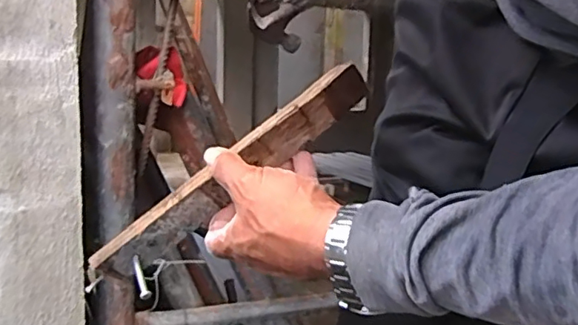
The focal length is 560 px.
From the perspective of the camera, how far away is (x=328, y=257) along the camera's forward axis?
1.046ft

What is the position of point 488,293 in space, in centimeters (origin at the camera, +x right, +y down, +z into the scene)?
(9.5, 6.2, 26.5)

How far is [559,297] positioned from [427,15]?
0.270 metres

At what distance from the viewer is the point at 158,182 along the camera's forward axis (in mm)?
806

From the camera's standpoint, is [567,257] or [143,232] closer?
[567,257]

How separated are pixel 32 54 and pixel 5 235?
167mm

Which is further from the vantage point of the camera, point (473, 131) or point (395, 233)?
point (473, 131)

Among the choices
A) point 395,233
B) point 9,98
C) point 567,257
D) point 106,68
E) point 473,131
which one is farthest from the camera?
point 106,68

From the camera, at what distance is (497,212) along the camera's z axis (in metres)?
0.269

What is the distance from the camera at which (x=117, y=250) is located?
44.2cm

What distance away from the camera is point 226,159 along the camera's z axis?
403 millimetres

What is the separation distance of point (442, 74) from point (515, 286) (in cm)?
22.4

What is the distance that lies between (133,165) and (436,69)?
0.343 meters

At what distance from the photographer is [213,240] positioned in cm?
42.5

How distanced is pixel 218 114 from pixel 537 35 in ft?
2.114

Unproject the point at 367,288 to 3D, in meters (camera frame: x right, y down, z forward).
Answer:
(0.044, 0.070, 0.310)

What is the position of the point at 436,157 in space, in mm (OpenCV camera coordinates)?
(118, -4, 446)

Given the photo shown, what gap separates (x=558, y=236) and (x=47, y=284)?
0.466 m

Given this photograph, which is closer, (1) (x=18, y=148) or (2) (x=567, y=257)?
(2) (x=567, y=257)

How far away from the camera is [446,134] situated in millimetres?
443

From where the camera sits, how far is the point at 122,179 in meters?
0.603

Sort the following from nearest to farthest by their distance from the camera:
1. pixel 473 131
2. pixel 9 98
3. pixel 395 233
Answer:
pixel 395 233
pixel 473 131
pixel 9 98

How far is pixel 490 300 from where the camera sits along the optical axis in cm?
26.6
